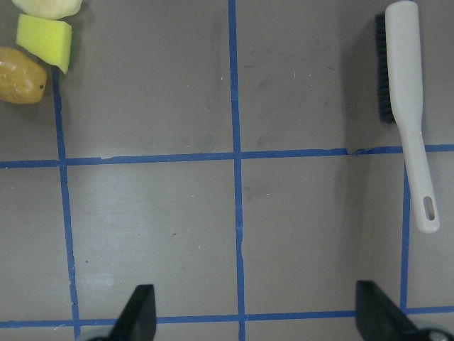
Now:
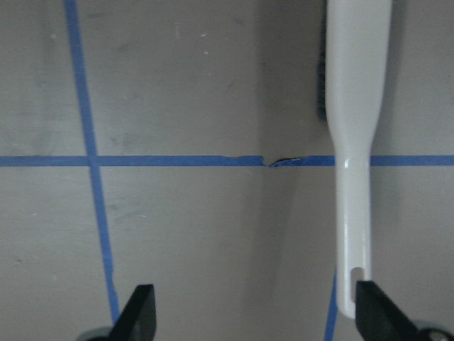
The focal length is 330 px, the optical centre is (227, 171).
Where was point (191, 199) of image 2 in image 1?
[300, 180]
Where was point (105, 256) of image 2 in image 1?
[237, 228]
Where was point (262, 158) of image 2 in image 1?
[346, 149]
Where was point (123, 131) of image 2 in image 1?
[258, 134]
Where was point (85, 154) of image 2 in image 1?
[232, 151]
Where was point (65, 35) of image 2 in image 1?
[229, 78]
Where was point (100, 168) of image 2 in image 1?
[241, 160]
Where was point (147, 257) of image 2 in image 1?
[267, 227]
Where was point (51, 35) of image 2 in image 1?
[221, 79]
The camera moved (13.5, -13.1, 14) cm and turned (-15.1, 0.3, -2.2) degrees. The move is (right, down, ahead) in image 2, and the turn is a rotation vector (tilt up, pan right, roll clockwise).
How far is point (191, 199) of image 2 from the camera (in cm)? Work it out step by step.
In image 1: (300, 180)
Lens distortion: small
Corrected for the turn = (300, 180) rotated by (15.1, -0.3, 2.2) degrees = (301, 94)
Disparity in x = 301 − 191 = 110 px
Pixels from centre = 301 − 227 = 74 px
Depth = (focal length × move right − pixels from centre × move ahead) ÷ disparity = (330 × 13.5 − 74 × 14) ÷ 110 = (4455 − 1036) ÷ 110 = 3419 ÷ 110 = 31.1 cm
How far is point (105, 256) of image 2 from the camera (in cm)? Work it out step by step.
In image 1: (237, 228)
Lens distortion: small
Corrected for the turn = (237, 228) rotated by (15.1, -0.3, 2.2) degrees = (235, 141)
Disparity in x = 235 − 105 = 130 px
Pixels from centre = 235 − 227 = 8 px
Depth = (focal length × move right − pixels from centre × move ahead) ÷ disparity = (330 × 13.5 − 8 × 14) ÷ 130 = (4455 − 112) ÷ 130 = 4343 ÷ 130 = 33.4 cm
